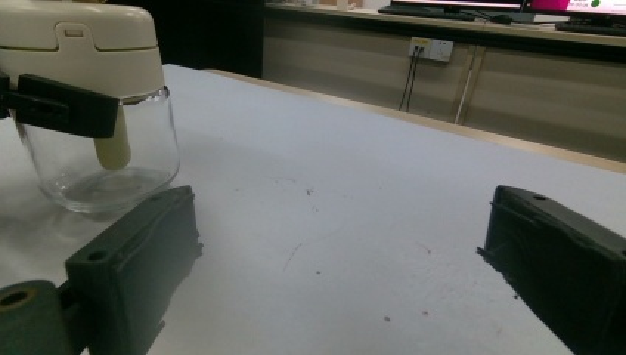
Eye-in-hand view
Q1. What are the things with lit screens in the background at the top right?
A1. They are computer monitors.

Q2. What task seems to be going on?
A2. It looks like a robot is handling a glass container on a white table, though the exact task isn't clear.

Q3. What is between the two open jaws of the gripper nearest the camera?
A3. Nothing, just empty space

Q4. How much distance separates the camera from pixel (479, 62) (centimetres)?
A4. Approximately 129.1 centimeters

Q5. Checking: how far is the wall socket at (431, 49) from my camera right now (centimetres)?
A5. Approximately 133.3 centimeters

